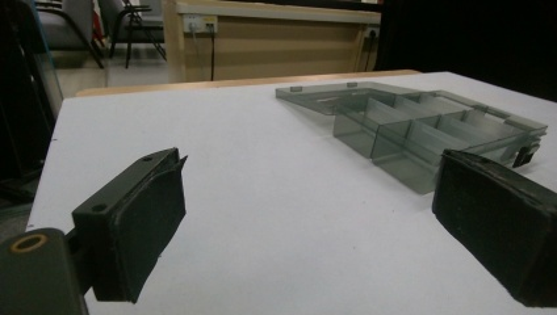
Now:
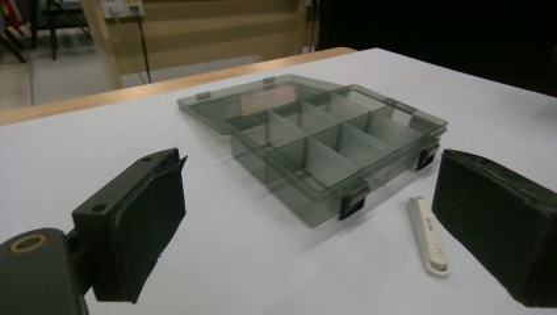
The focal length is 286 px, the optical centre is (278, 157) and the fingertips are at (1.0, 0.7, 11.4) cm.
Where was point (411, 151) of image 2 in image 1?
[513, 144]
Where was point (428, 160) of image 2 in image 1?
[526, 159]
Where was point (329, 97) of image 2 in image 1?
[419, 97]
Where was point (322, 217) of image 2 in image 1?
[431, 187]
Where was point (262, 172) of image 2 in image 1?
[368, 148]
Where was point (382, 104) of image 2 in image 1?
[473, 109]
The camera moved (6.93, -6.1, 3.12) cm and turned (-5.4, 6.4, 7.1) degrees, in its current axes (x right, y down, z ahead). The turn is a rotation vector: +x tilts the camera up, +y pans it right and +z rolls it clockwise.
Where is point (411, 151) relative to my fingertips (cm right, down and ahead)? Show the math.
Same point in image 1: (513, 144)
Lens distortion: small
With the camera's turn undone = (513, 144) rotated by (5.4, -6.4, -7.1) degrees = (462, 94)
Parallax in y = 94 - 151 = -57 px
Pixels from centre = 94 - 157 = -63 px
Depth = (focal length × move down - pixels from centre × move ahead) / parallax = (286 × (-6.1) - (-63) × 3.12) / (-57) = (-1744.6 - (-196.56)) / (-57) = -1548.04 / (-57) = 27.2 cm
Right of the camera = (x - centre x) × depth / focal length = (411 - 278) × 27.2 / 286 = 12.6 cm
Down from the camera = (y - centre y) × depth / focal length = (151 - 157) × 27.2 / 286 = -0.6 cm
Offset = (right, down, depth) - fingertips = (12.6, -0.6, 27.2) - (1.0, 0.7, 11.4) = (11.6, -1.3, 15.8) cm
Between the fingers? no
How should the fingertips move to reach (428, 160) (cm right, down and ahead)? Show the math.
Same point in image 1: (526, 159)
Lens distortion: small
With the camera's turn undone = (526, 159) rotated by (5.4, -6.4, -7.1) degrees = (473, 106)
Parallax in y = 106 - 160 = -54 px
Pixels from centre = 106 - 157 = -51 px
Depth = (focal length × move down - pixels from centre × move ahead) / parallax = (286 × (-6.1) - (-51) × 3.12) / (-54) = (-1744.6 - (-159.12)) / (-54) = -1585.48 / (-54) = 29.4 cm
Right of the camera = (x - centre x) × depth / focal length = (428 - 278) × 29.4 / 286 = 15.4 cm
Down from the camera = (y - centre y) × depth / focal length = (160 - 157) × 29.4 / 286 = 0.3 cm
Offset = (right, down, depth) - fingertips = (15.4, 0.3, 29.4) - (1.0, 0.7, 11.4) = (14.4, -0.4, 18.0) cm
Between the fingers? no
